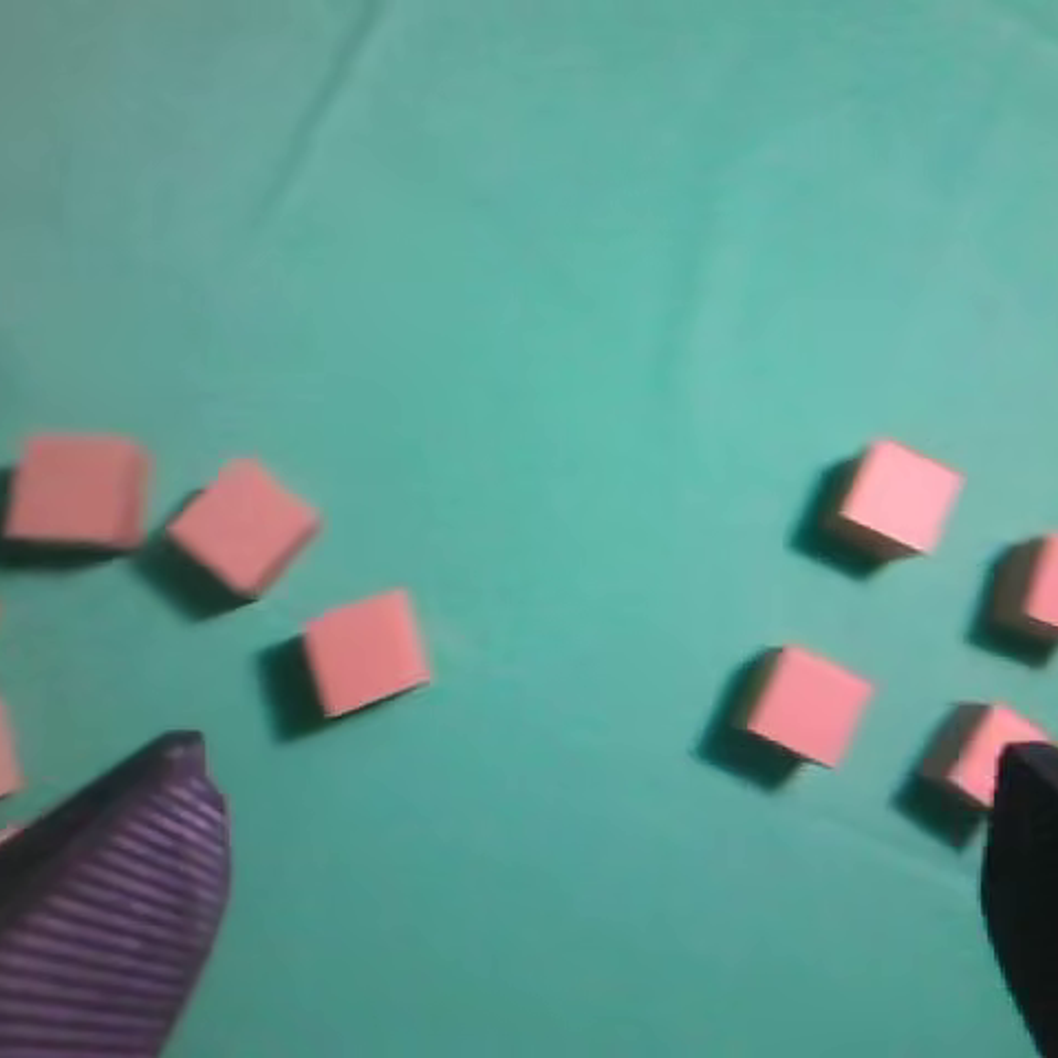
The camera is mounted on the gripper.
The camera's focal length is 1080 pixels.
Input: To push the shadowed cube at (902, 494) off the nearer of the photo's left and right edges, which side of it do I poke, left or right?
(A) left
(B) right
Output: A
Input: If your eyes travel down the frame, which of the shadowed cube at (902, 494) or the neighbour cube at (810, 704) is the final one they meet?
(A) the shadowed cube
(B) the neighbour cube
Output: B
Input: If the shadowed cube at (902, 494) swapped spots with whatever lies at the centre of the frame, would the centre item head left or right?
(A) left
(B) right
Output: B
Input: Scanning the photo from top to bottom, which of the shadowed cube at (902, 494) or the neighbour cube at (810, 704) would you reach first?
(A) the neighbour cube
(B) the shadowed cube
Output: B
